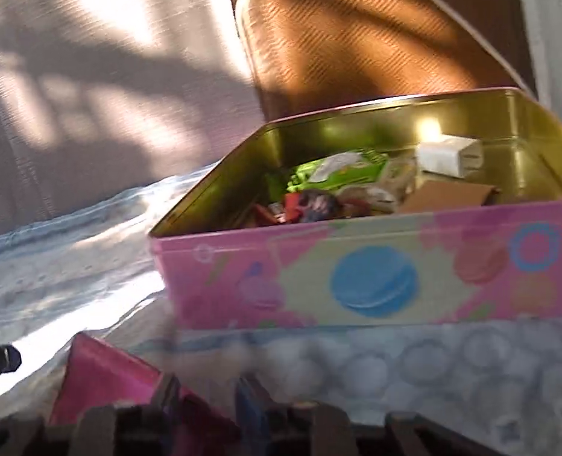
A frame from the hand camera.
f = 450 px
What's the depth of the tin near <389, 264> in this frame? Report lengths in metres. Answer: 0.235
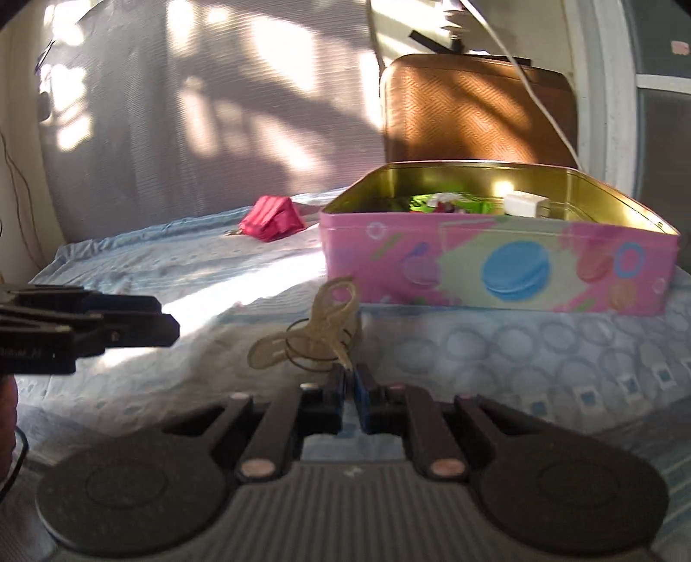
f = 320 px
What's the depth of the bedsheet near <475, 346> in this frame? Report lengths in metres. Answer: 0.185
